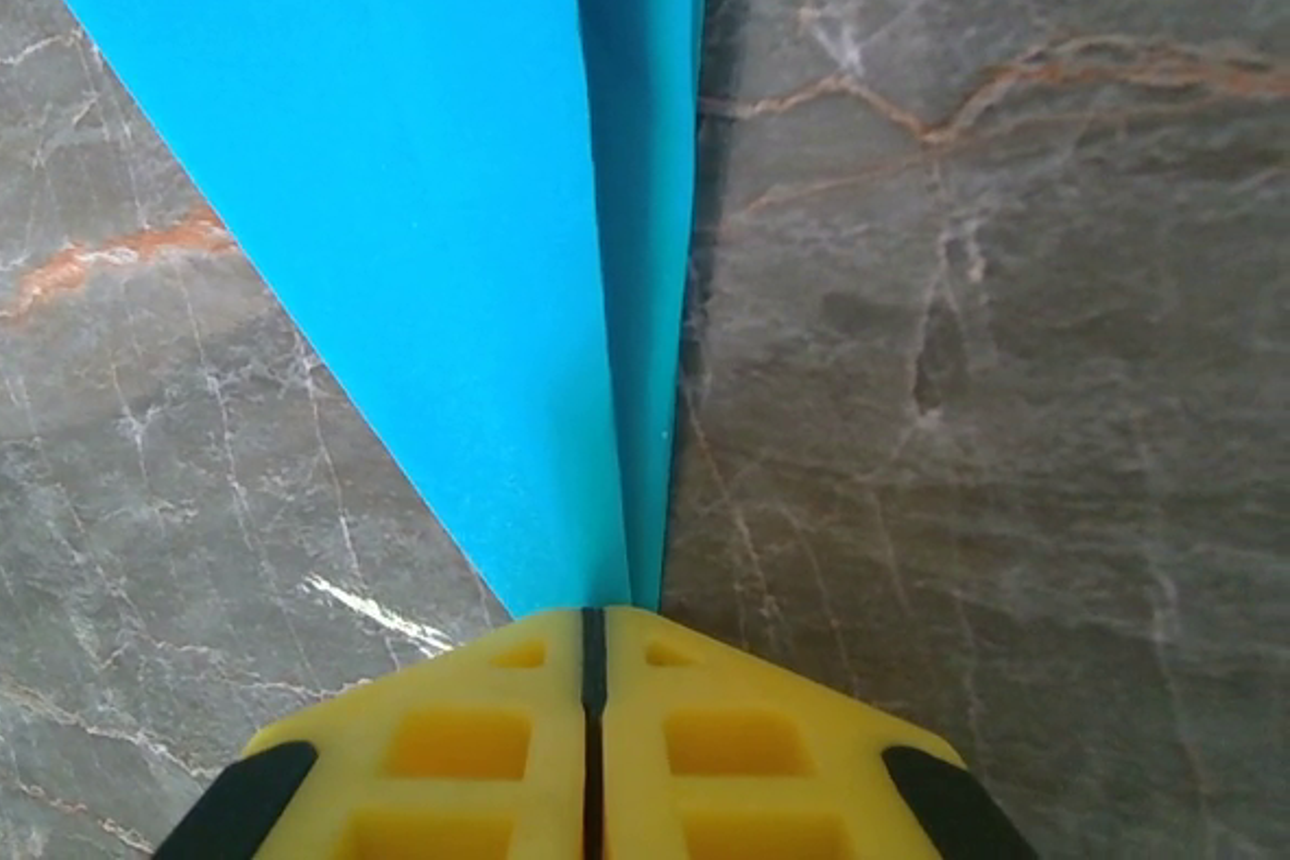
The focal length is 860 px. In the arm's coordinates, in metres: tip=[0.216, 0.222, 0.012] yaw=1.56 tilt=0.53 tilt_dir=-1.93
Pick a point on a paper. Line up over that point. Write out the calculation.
Paper: at (332, 3)
Where the gripper would land: (608, 644)
Gap right in the image: about -0.032 m
Gap up in the image: about 0.068 m
Image right, in the arm's axes = (cos(yaw), sin(yaw)) = (cos(1.56), sin(1.56)) = (0.011, 1.000)
Image up, in the arm's axes = (-sin(yaw), cos(yaw)) = (-1.000, 0.011)
Move = gap right * image right + gap up * image up = -0.032 * (0.011, 1.000) + 0.068 * (-1.000, 0.011) = (-0.068, -0.031) m
Goal = tip + move = (0.216, 0.222) + (-0.068, -0.031) = (0.148, 0.191) m
Length of the move = sqrt((-0.068)^2 + (-0.031)^2) = 0.075 m
Lined up to begin with (within 0.02 m)? 0.075 >= 0.02, so no
